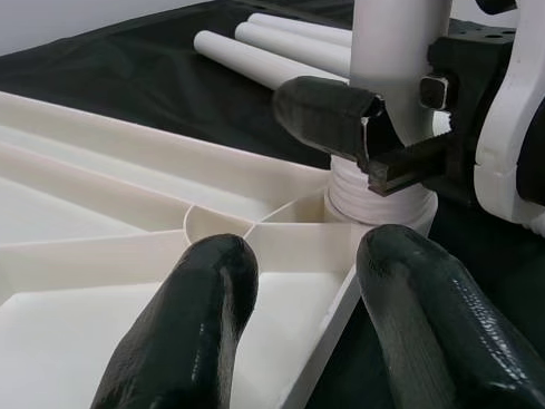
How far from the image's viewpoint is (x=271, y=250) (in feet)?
0.695

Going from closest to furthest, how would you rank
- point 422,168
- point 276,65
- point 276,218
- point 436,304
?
point 436,304 < point 422,168 < point 276,218 < point 276,65

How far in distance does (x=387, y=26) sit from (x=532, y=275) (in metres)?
0.137

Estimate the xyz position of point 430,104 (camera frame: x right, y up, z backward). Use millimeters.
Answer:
(57, 36, -162)

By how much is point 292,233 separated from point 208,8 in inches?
19.10

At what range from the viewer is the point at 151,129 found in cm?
27.2

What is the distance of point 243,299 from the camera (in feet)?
0.290

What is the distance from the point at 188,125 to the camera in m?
0.352

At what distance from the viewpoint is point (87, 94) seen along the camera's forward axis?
1.299 feet

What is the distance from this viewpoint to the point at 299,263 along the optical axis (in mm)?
212

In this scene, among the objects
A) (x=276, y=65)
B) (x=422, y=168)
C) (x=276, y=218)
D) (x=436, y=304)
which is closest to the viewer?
(x=436, y=304)

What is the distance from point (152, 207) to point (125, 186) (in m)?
0.022

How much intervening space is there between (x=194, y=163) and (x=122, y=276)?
0.095 metres

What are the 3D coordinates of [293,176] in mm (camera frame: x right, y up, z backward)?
(12, 15, -244)

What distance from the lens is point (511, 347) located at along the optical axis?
5.9 cm

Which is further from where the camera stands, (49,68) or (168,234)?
(49,68)

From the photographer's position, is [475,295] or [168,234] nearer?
[475,295]

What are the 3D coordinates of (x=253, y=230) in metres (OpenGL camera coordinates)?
(-0.009, -0.012, -0.206)

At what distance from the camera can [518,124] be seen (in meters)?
0.134

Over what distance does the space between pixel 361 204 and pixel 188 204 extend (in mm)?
82

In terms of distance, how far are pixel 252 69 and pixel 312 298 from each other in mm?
260

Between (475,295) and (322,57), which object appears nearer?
(475,295)

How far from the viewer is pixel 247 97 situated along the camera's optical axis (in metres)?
0.397
